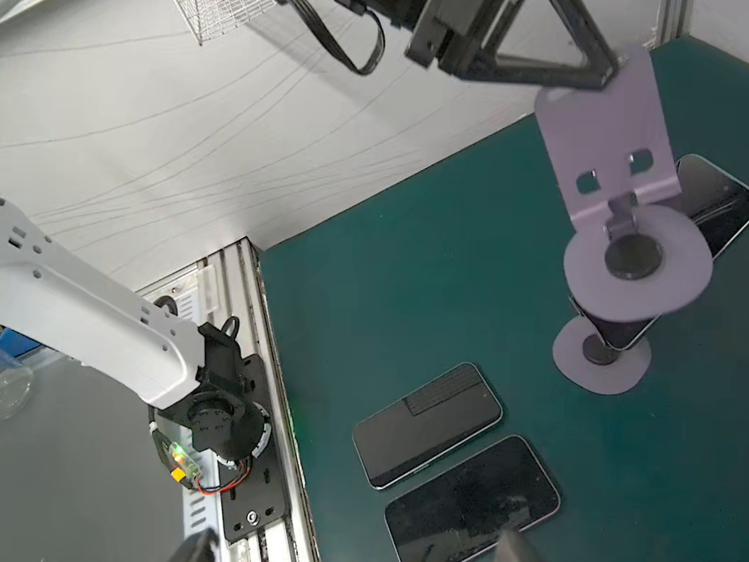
**Looking at the picture, what's the actual width of the phone screens?**
Approx. 2.6 inches.

**In the real world, how long is the phone screens?**
Approx. 5.9 inches.

**Now find how far the lilac phone stand near [606, 125] is from the phone screens near [430, 425].**
Approx. 12.4 inches.

**Is the phone screens nearer the camera than the lilac phone stand, or is it the reverse?**
The lilac phone stand.

